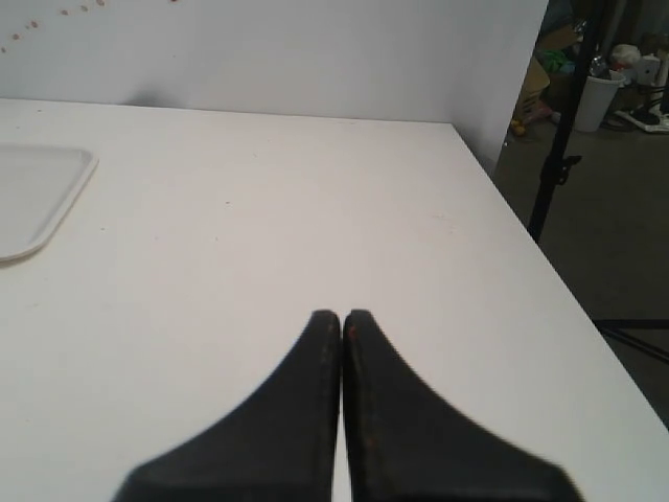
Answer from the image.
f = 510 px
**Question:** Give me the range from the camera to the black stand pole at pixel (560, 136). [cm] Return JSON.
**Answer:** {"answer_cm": 78}

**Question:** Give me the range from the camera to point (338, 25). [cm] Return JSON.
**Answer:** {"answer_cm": 64}

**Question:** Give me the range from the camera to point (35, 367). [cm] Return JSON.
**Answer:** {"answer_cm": 32}

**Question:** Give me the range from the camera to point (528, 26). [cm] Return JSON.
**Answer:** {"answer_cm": 66}

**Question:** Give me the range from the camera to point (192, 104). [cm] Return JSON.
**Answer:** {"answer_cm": 68}

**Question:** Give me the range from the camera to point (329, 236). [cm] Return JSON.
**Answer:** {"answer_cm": 47}

